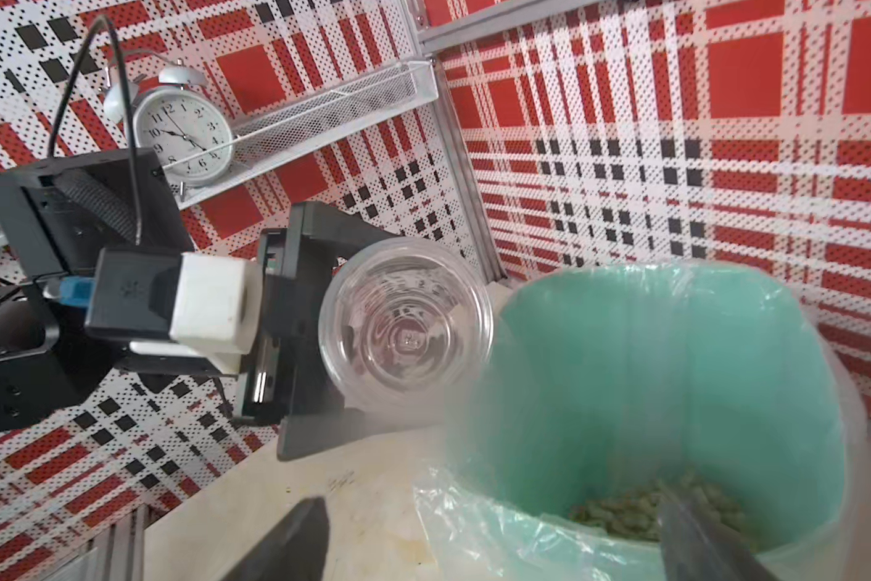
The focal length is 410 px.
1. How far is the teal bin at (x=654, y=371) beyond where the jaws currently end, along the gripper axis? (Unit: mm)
237 mm.
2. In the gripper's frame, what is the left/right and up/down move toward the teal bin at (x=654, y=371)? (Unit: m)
Right by 0.144 m, down by 0.131 m.
